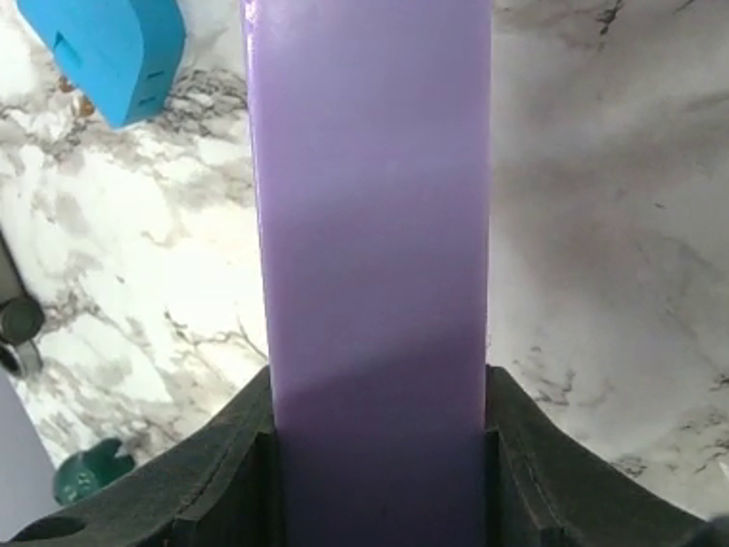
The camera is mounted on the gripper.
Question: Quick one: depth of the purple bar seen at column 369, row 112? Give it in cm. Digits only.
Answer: 9.4

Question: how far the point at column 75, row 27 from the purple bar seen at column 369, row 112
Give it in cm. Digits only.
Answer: 20.0

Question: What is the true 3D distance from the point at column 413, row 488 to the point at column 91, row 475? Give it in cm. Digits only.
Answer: 36.0

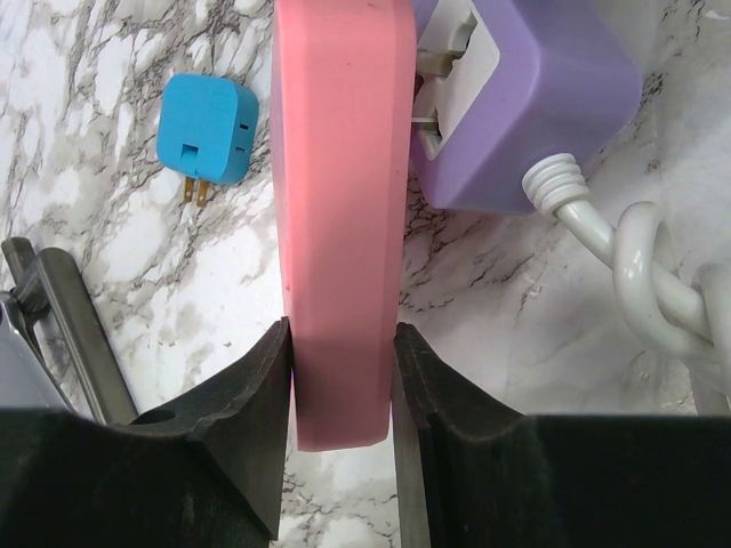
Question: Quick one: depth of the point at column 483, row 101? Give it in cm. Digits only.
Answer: 9.9

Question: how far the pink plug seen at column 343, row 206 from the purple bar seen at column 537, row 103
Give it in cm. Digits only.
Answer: 4.6

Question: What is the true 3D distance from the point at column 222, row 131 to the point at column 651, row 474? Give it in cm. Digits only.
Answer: 25.3

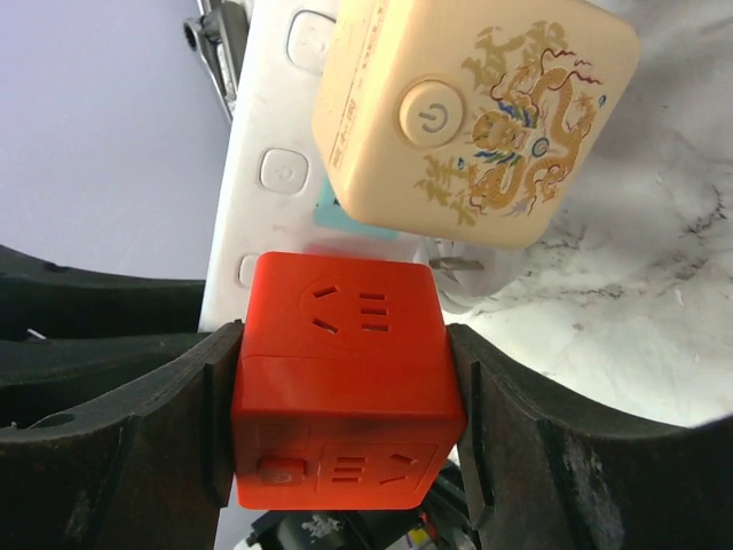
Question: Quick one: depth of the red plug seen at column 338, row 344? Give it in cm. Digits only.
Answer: 12.0

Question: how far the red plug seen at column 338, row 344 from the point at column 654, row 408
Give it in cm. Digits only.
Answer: 16.0

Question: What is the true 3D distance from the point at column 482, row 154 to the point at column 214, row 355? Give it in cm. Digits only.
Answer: 8.2

